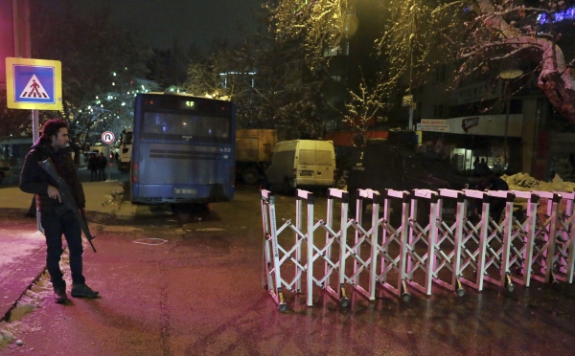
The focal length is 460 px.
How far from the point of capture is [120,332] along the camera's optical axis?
15.4 ft

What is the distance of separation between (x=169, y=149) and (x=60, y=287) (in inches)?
292

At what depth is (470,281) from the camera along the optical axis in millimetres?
6805

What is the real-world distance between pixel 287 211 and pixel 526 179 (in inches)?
407

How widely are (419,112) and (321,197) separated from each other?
16.0 metres

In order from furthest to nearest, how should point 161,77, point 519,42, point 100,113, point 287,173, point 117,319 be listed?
point 161,77
point 100,113
point 287,173
point 519,42
point 117,319

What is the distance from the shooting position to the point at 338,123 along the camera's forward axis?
40156 mm

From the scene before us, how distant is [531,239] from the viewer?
21.7 ft

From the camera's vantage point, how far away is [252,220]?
1298cm

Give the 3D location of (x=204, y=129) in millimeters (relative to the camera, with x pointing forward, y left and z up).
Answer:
(12891, 2341, 1366)

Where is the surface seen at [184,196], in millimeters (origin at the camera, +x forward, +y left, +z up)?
(12820, 2893, -525)

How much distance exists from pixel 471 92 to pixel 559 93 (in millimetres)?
18452

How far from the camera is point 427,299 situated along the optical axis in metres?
6.16

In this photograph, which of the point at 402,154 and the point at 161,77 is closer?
the point at 402,154

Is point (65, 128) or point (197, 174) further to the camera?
point (197, 174)

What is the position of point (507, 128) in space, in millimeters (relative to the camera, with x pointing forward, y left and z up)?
(23312, -11231, 2520)

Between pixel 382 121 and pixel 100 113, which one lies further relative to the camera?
pixel 100 113

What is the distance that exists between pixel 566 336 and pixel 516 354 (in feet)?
3.06

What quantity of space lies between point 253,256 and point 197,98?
614 cm

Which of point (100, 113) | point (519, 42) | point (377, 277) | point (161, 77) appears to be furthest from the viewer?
point (161, 77)

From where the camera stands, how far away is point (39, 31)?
2645 centimetres

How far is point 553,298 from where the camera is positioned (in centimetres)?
635

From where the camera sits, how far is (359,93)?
124 feet
